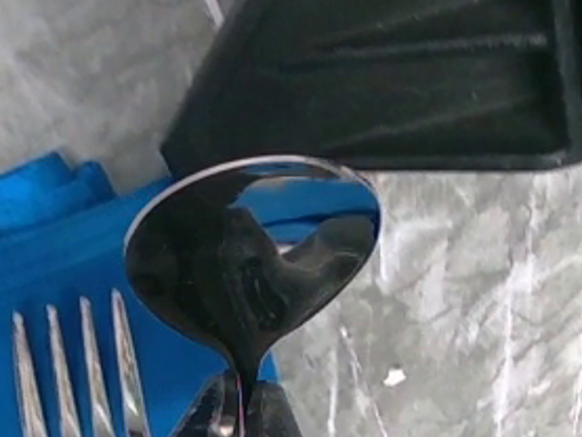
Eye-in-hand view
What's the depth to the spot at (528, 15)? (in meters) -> 0.133 m.
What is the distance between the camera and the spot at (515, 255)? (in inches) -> Estimated at 8.8 in.
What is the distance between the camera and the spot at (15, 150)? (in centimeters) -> Estimated at 16.9 cm.
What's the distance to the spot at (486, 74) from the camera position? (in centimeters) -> The spot at (486, 74) sits about 14.2 cm away.
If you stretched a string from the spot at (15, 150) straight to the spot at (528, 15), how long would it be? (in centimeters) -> Around 10.2 cm.
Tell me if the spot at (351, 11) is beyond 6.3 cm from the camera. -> Yes
